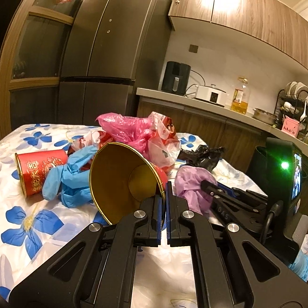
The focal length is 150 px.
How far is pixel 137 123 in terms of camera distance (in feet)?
0.842

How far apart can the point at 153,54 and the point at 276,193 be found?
120.5cm

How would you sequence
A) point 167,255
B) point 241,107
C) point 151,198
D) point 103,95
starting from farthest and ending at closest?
point 241,107, point 103,95, point 167,255, point 151,198

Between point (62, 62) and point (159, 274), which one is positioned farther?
point (62, 62)

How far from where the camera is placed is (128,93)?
83.5 centimetres

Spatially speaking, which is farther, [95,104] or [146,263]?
[95,104]

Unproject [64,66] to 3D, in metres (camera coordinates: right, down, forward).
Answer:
(-0.760, -0.709, 0.863)

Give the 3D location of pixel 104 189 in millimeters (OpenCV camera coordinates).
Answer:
(-51, 37, 138)

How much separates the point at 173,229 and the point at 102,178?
9.2 centimetres

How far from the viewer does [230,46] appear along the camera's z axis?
102.3cm

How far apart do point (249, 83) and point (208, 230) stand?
1616 mm

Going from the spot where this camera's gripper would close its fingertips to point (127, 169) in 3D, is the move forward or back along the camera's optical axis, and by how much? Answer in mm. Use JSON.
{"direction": "forward", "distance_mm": 27}

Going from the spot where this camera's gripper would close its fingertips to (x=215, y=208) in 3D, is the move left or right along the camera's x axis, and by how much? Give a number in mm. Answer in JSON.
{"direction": "right", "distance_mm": 59}

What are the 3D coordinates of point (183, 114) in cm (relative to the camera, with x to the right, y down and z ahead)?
(19.6, -25.9, 91.5)

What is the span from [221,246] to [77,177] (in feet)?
0.534

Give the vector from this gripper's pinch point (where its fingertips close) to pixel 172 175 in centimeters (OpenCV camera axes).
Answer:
(2.9, 1.1, 15.6)

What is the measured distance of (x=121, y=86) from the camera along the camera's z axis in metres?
0.817

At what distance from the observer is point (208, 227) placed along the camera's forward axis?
0.067 metres

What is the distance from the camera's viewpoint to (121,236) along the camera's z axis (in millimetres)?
64

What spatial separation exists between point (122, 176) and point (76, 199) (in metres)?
0.074

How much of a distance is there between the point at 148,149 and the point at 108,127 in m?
0.080

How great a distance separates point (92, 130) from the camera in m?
0.449

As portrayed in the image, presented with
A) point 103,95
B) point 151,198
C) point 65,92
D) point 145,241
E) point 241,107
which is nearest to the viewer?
point 145,241

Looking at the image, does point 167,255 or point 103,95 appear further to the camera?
point 103,95

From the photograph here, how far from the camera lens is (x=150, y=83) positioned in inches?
44.02

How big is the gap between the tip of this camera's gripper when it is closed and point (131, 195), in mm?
52

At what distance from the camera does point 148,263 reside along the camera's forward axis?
0.121 meters
